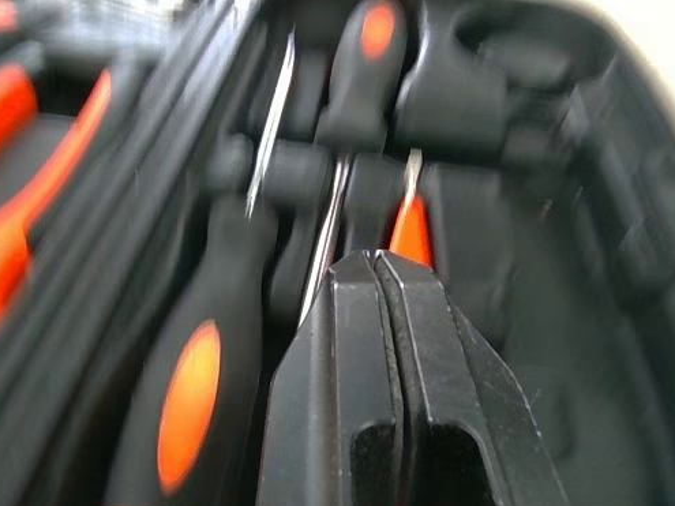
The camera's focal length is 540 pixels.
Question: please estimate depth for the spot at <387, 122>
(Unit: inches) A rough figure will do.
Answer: 7 in

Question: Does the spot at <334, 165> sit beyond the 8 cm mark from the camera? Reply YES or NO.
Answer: YES

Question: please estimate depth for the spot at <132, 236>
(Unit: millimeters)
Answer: 123 mm

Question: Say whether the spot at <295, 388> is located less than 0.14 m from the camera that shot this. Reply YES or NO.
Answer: YES

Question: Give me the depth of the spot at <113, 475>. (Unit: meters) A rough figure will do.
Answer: 0.10 m

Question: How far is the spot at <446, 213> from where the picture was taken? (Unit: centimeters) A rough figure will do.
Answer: 14 cm

